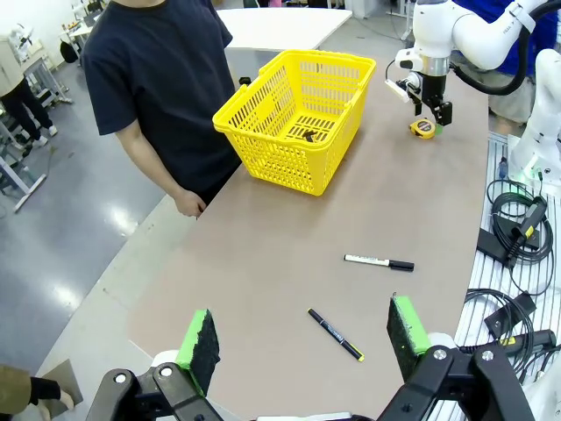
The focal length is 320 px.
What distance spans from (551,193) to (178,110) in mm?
1139

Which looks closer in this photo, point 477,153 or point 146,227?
point 477,153

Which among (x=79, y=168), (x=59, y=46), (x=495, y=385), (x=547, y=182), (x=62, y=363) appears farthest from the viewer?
(x=59, y=46)

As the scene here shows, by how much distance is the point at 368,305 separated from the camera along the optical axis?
546mm

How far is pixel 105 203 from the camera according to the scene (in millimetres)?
2178

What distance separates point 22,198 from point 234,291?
3.05 m

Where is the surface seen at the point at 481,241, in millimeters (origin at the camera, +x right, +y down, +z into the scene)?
(525, 73, 708)

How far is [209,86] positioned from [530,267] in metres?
0.99

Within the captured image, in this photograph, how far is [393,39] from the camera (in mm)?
2906

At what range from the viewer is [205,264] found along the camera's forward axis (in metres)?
0.65

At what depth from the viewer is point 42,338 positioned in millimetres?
1561

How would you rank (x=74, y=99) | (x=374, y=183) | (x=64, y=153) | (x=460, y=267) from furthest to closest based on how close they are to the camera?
(x=74, y=99) > (x=64, y=153) > (x=374, y=183) > (x=460, y=267)

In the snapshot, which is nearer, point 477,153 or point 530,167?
point 477,153

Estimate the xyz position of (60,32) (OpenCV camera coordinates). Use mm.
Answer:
(-3858, -3177, 3949)

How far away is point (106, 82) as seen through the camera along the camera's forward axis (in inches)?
24.08

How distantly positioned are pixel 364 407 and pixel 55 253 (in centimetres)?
237.9

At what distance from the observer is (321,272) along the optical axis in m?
0.60

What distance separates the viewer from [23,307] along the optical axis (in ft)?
5.65

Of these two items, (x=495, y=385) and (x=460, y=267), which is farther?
(x=460, y=267)

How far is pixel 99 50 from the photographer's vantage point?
1.844 feet

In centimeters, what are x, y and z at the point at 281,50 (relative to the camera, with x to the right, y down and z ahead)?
(0.9, -68.8, 121.8)

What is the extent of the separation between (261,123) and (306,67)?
20.3 centimetres

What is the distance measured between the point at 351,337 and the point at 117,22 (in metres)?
0.81
